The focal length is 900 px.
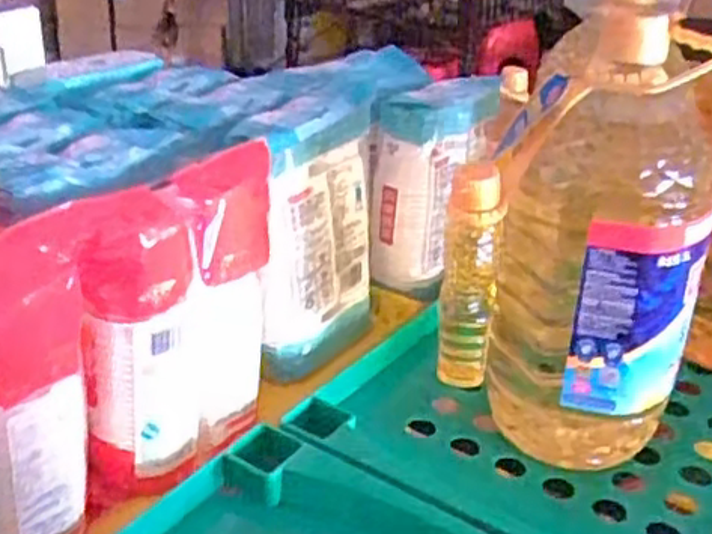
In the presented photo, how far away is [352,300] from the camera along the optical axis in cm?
84.9

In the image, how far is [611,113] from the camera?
2.004 feet

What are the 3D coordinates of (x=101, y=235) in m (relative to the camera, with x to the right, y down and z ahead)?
(-0.165, -0.021, 0.584)

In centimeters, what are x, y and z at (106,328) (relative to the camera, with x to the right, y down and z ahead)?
(-17.0, 4.2, 61.4)

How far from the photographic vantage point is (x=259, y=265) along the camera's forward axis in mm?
705

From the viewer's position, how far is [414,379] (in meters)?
0.787

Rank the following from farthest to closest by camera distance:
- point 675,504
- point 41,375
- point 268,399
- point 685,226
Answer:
point 268,399 > point 675,504 > point 685,226 > point 41,375

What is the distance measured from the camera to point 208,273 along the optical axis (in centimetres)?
64.9

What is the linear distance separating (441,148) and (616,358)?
32.6 cm

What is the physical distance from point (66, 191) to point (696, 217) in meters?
0.440

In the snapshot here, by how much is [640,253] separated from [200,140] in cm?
35.4

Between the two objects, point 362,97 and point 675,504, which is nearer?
point 675,504

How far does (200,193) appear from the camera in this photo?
2.097ft

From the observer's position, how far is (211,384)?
0.696 metres

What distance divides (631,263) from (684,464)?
0.685ft

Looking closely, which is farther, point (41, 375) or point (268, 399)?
point (268, 399)

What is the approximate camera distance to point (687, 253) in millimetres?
620

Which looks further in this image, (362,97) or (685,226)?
(362,97)

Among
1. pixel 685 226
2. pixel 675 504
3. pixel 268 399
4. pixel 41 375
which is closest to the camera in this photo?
pixel 41 375

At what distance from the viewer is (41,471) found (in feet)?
1.852

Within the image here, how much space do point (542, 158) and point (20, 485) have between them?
399mm

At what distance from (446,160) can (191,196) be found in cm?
34.4

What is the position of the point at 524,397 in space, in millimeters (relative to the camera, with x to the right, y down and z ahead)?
(128, 99, 683)
